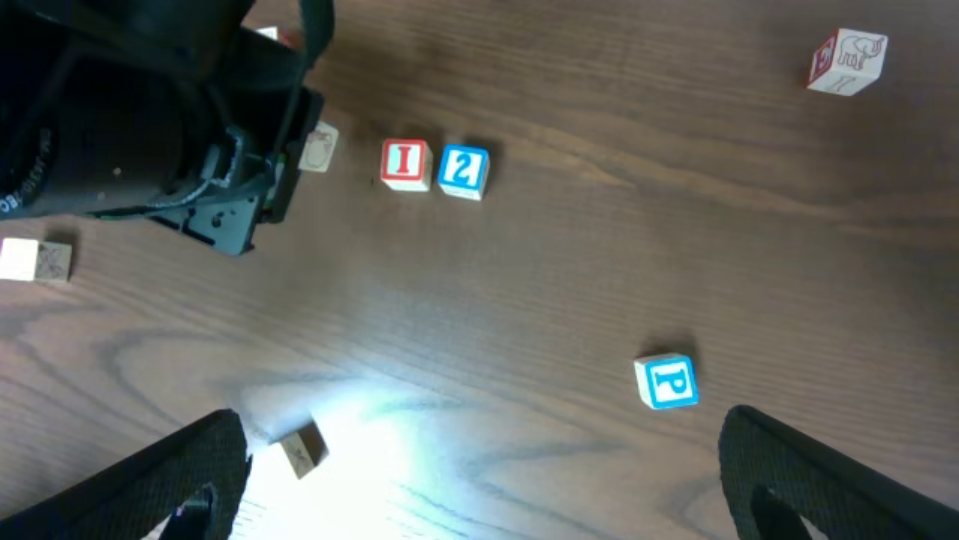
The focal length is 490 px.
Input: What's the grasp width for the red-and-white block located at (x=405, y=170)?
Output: ~36 millimetres
